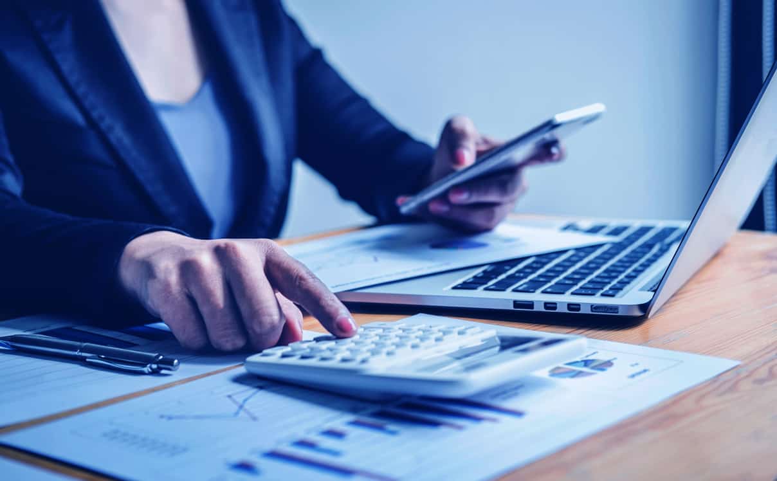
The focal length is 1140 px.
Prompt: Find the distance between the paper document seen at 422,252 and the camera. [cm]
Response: About 83.5cm.

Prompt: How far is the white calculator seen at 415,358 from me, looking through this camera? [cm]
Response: About 55.7cm.

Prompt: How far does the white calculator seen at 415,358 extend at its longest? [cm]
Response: About 16.8cm.

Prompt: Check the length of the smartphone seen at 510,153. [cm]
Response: About 16.8cm.

